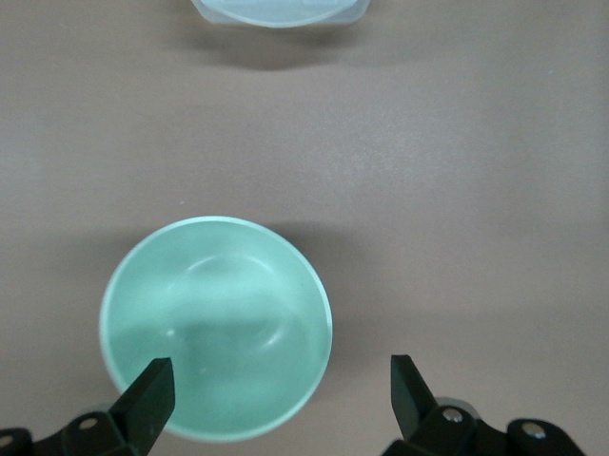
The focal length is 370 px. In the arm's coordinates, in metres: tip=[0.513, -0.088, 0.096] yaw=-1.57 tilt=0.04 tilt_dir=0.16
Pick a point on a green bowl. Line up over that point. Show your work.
Green bowl: at (214, 294)
Going straight down, the gripper lands at: (290, 307)
Error right in the picture ≈ -0.052 m
Error up in the picture ≈ 0.009 m
Picture right, in the arm's axes = (cos(yaw), sin(yaw)) = (cos(-1.57), sin(-1.57)) = (0.001, -1.000)
Picture up, in the arm's axes = (-sin(yaw), cos(yaw)) = (1.000, 0.001)
Move = error right × picture right + error up × picture up = -0.052 × (0.001, -1.000) + 0.009 × (1.000, 0.001) = (0.009, 0.052) m
Target = tip + move = (0.513, -0.088) + (0.009, 0.052) = (0.522, -0.036) m
Distance to move = √(0.009² + 0.052²) = 0.053 m
Lined up before the move (within 0.02 m)? 0.053 ≥ 0.02, so no
